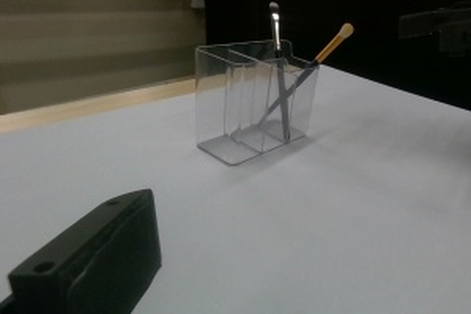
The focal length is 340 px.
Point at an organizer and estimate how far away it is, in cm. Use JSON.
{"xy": [255, 84], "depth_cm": 31.1}
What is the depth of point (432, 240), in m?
0.284
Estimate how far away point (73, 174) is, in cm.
29.3
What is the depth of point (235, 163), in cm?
34.0
